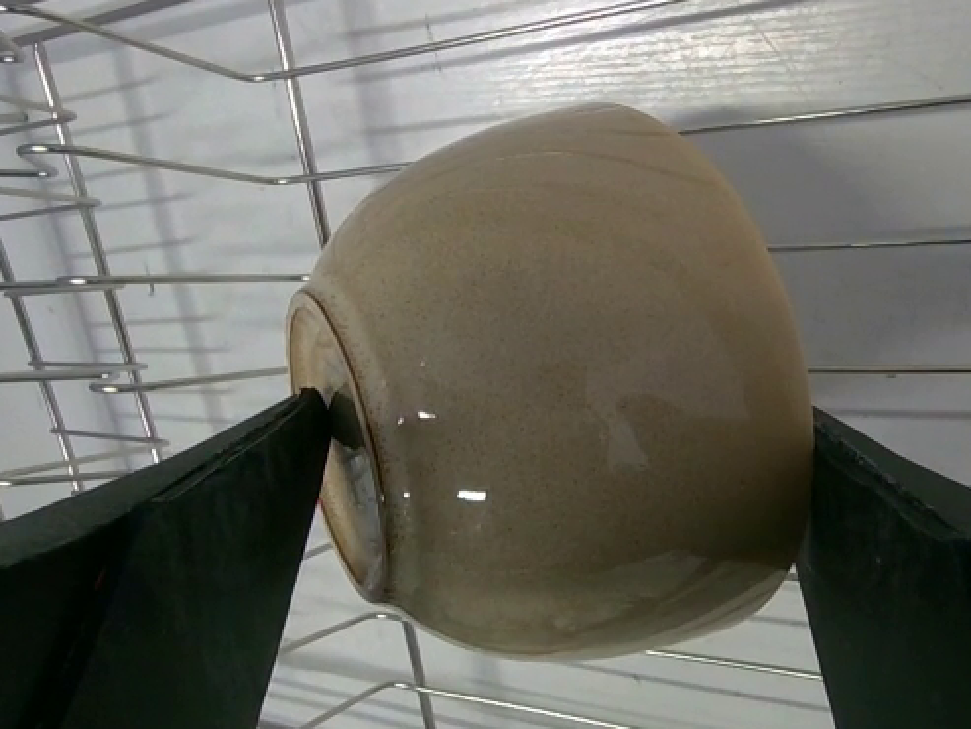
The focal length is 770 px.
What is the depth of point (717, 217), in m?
0.12
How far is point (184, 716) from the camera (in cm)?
9.6
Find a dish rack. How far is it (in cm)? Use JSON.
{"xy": [840, 54], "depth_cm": 19.0}
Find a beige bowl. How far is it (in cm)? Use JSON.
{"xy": [546, 335], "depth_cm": 11.4}
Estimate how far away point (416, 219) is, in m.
0.12
